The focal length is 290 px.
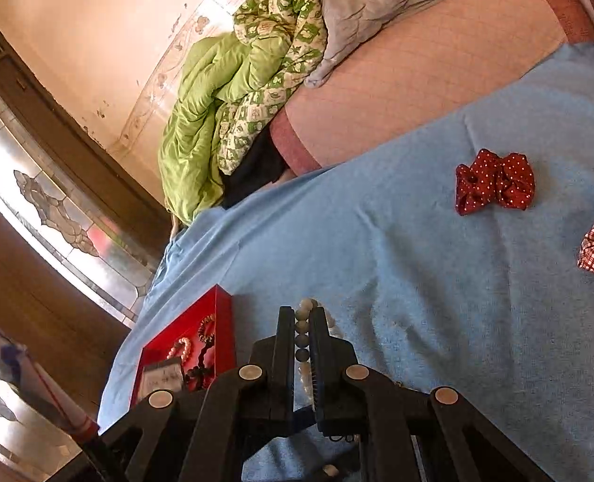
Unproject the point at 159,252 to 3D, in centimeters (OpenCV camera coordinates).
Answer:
(-66.6, 5.8, 128.5)

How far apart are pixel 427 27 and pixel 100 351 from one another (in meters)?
1.456

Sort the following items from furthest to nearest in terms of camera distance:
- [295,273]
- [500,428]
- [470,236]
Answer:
1. [295,273]
2. [470,236]
3. [500,428]

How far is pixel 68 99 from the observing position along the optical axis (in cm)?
100.8

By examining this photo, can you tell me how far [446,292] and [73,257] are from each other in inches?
51.76

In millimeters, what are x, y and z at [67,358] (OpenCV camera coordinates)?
(-917, 472, 808)

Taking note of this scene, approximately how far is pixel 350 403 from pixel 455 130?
436 mm

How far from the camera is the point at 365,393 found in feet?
0.226

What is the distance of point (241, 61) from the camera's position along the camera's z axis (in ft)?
2.027

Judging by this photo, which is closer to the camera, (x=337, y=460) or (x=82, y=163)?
(x=337, y=460)

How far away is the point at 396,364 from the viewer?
0.213m

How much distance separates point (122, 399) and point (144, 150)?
3.729 ft

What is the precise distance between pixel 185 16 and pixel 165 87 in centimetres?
30.9

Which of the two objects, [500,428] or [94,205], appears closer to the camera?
[500,428]

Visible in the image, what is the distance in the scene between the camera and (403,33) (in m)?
0.409

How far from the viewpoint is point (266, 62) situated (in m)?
0.535

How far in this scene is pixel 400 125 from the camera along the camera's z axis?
50.3 centimetres

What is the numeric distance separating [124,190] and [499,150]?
4.727ft

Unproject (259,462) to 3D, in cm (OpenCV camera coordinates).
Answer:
(-3.6, 21.1, 21.4)

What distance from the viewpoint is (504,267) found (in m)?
0.196

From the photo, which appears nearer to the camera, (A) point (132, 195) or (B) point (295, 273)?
(B) point (295, 273)

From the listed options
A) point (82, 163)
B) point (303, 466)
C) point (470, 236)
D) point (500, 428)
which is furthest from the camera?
point (82, 163)

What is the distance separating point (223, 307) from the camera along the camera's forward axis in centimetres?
44.1
